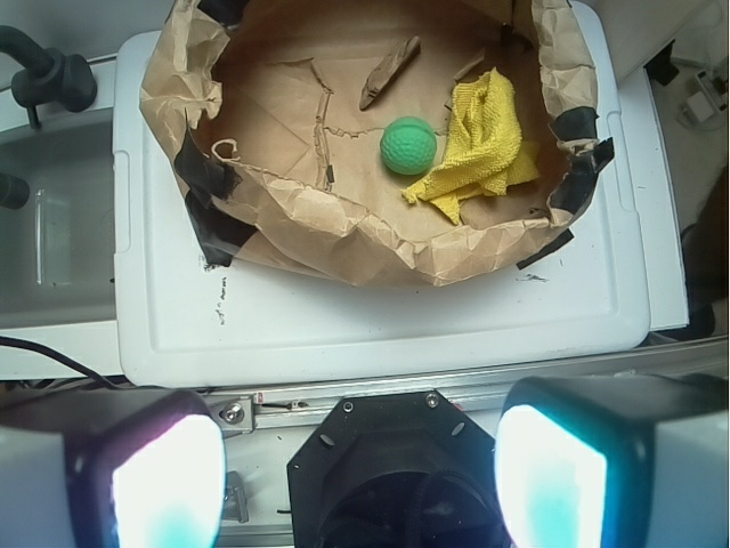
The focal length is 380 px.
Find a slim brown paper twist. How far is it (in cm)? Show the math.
Position in the image: (389, 71)
Endpoints: (359, 102), (416, 35)
Apparent size = √((416 - 359)² + (102 - 35)²) = 88 px
Actual size ≈ 7.5 cm
Distance = focal length · actual size / apparent size = 380 · 7.5 / 88 = 32.4 cm
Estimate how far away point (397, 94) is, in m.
0.309
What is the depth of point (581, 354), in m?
0.310
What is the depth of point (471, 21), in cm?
30.2
